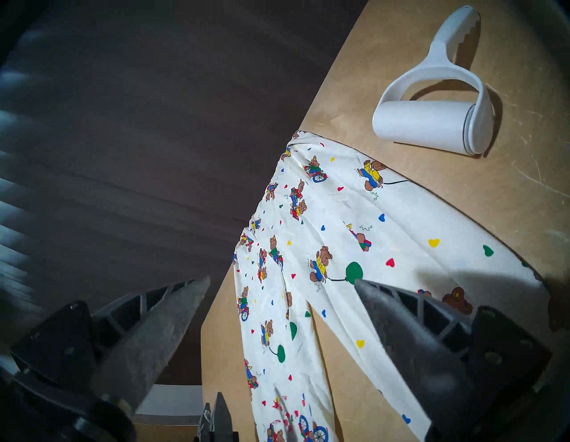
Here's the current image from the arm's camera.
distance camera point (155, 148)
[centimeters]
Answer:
98.2 cm.
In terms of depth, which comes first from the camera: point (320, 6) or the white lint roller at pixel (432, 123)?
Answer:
The white lint roller at pixel (432, 123).
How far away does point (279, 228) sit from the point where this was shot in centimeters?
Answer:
40.9 cm.
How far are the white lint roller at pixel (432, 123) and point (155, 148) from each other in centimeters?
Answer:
112.9 cm.
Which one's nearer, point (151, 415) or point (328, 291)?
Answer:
Point (328, 291).
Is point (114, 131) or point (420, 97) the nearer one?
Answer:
Point (420, 97).
